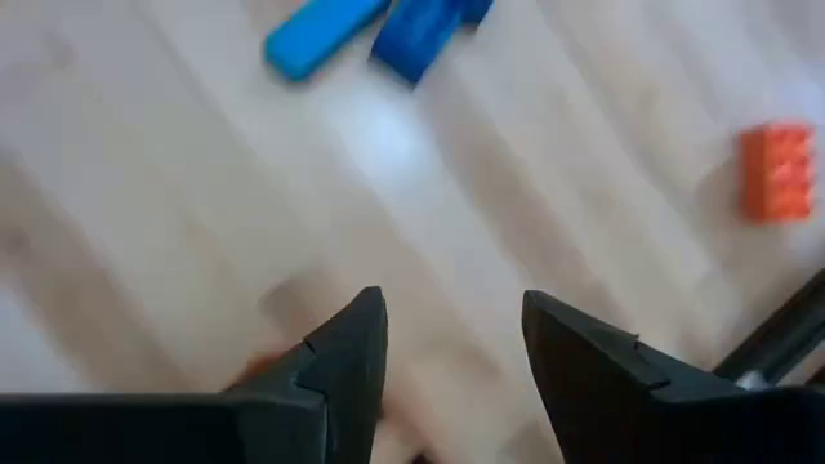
If the camera were centred on the blue bar and should pan to centre the orange block at (x=777, y=170), which pan direction would be an error, left or right?
=> left
Suppose the blue bar is dragged straight away from the orange block at (x=777, y=170). Which way does it move in the camera's view, left or right?
=> left
To drag a selection box from the center of the orange block at (x=777, y=170) to the center of the blue bar in top-origin pixel coordinates, would the y displacement be positive or negative?
=> negative
If the photo is trimmed a little at a time from the bottom, which of the blue bar or the orange block at (x=777, y=170) gets cut off first?
=> the orange block
